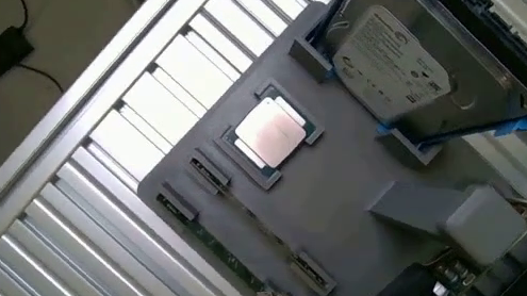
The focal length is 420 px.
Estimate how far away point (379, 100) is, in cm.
28.9
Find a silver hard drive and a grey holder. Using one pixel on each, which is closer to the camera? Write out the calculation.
Silver hard drive: at (422, 53), depth ≈ 20.6 cm
Grey holder: at (347, 192), depth ≈ 32.6 cm
Comparison: 20.6 < 32.6
Answer: silver hard drive
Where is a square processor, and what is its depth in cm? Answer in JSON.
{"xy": [269, 132], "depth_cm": 31.1}
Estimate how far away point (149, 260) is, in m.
0.341
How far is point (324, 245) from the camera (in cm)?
32.7
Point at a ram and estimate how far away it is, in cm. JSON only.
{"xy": [226, 253], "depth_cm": 31.9}
